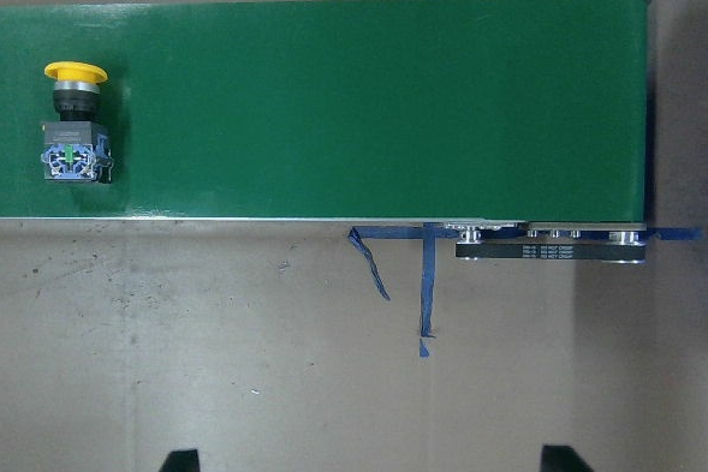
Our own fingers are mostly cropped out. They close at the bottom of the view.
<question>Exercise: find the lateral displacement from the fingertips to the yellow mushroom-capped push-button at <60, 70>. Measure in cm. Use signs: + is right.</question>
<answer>-19.1</answer>
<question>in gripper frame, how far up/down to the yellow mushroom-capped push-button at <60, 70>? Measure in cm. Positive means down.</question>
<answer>-16.5</answer>
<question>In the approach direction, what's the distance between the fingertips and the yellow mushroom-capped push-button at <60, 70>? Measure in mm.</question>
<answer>229</answer>
